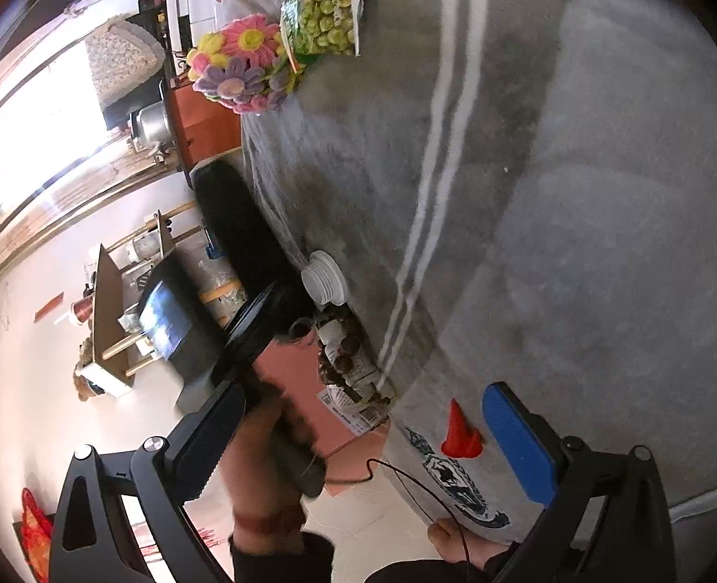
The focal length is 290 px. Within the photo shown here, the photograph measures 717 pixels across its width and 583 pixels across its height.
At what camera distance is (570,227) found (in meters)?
0.073

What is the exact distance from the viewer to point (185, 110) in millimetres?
910

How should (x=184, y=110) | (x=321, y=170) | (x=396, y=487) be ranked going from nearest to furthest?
(x=321, y=170) < (x=396, y=487) < (x=184, y=110)

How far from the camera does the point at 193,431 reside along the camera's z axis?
0.071 metres

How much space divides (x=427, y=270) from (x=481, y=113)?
9.0 cm

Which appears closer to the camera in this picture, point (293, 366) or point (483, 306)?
point (483, 306)

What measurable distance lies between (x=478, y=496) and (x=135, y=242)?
1198 mm

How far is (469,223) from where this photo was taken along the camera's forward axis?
0.367 feet

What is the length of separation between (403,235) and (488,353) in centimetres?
7.9

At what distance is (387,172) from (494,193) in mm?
64

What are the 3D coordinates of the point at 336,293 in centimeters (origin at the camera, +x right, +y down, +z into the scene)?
(-2.1, 0.2, 27.7)

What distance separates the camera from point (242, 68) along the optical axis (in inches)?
4.98

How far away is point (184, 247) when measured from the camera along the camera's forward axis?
1031 mm

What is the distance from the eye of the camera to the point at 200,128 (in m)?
1.018

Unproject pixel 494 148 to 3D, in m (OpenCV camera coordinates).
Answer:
(0.047, -0.050, 0.083)

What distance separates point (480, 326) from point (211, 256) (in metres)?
0.990

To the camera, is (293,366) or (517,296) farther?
(293,366)

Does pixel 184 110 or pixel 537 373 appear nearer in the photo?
pixel 537 373

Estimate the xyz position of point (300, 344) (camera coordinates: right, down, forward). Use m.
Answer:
(-0.094, 0.085, 0.456)

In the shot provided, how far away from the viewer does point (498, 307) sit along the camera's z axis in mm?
119

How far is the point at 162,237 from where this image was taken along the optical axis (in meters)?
0.846

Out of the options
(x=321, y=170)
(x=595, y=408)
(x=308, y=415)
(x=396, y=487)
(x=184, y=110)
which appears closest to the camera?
(x=595, y=408)
